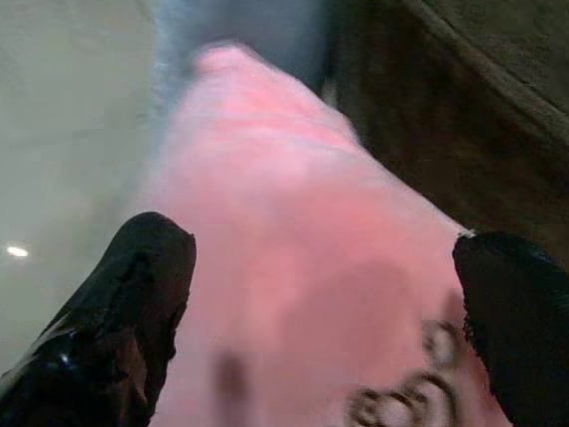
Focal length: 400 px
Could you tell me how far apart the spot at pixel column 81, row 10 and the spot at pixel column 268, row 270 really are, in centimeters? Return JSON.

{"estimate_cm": 101.9}

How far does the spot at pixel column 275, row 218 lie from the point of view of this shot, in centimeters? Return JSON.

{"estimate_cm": 16.0}

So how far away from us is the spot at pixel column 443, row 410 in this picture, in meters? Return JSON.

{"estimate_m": 0.109}

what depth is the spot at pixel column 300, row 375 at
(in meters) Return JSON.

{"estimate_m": 0.127}

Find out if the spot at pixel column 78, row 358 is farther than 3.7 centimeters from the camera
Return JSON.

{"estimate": true}

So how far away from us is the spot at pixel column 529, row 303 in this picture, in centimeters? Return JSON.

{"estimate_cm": 7.3}

